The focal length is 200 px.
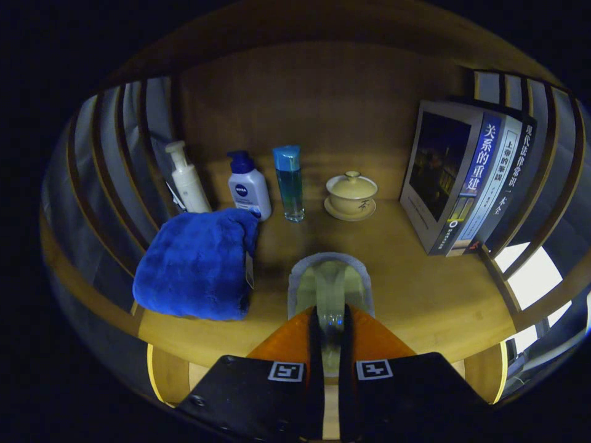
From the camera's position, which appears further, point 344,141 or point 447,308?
point 344,141

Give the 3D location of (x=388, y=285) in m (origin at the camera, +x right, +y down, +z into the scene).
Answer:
(0.119, 0.097, 0.230)

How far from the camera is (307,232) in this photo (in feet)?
1.10

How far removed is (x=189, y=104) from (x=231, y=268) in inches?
13.99

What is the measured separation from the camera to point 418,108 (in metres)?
0.25

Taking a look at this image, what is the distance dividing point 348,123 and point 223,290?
13.26 inches

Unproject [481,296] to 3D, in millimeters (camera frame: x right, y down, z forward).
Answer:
(258, 124, 174)

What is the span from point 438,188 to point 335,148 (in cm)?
19.5

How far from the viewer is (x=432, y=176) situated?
24.4 centimetres

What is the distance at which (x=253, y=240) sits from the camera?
0.29m

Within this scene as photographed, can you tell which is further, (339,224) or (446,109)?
(339,224)

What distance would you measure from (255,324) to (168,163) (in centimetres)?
32.5

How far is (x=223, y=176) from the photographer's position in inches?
15.75

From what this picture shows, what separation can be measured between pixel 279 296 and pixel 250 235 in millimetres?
101

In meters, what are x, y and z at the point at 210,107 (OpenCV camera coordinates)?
(-0.170, -0.239, 0.293)

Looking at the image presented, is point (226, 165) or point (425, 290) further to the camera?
point (226, 165)

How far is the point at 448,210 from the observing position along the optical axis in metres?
0.21

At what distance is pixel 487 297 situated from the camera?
0.17 m

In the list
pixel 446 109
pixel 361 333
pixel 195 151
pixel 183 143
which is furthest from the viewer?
pixel 195 151

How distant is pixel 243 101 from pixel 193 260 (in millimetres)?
299

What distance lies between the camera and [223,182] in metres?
0.41

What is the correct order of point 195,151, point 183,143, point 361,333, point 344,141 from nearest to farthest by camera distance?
point 361,333, point 183,143, point 344,141, point 195,151

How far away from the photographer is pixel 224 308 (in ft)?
0.61
